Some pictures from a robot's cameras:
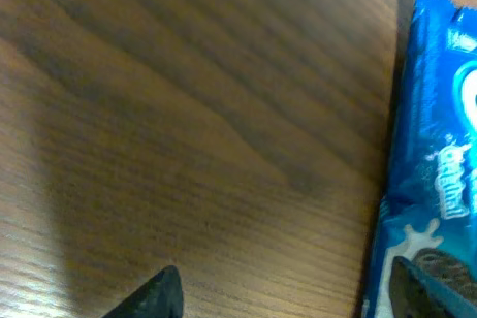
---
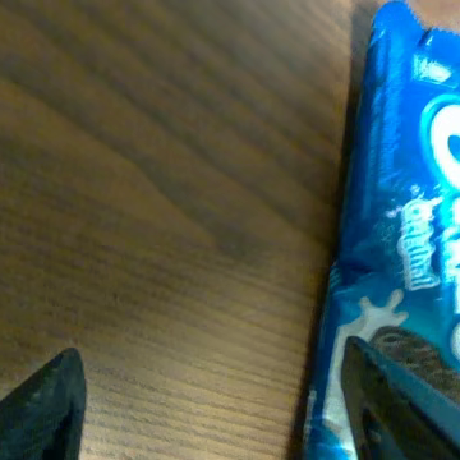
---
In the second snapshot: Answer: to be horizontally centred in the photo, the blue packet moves left.
